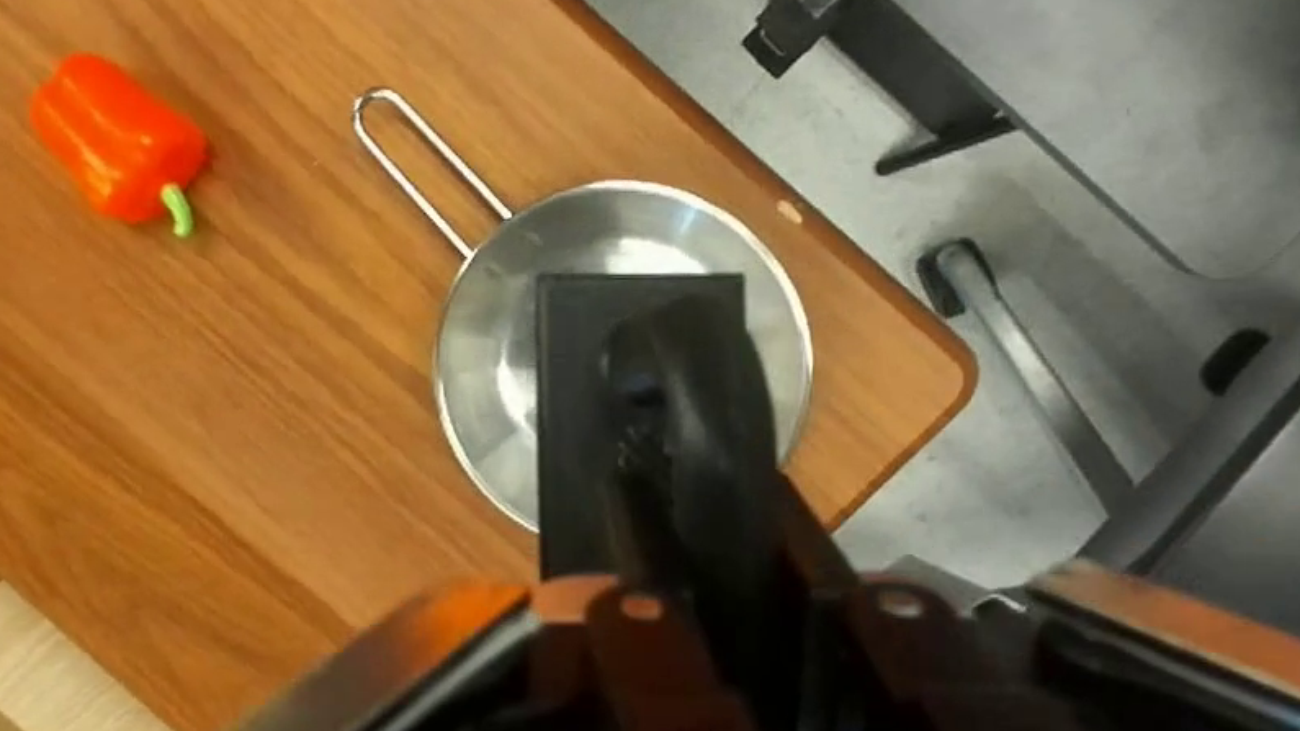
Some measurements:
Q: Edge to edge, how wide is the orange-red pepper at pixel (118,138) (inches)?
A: 1.8 in
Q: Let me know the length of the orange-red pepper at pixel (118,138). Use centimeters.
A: 6.4 cm
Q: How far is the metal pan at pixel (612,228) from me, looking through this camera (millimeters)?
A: 440 mm
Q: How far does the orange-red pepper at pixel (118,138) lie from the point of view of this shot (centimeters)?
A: 43.7 cm
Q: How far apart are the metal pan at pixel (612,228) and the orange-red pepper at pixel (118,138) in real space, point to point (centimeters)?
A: 18.3 cm
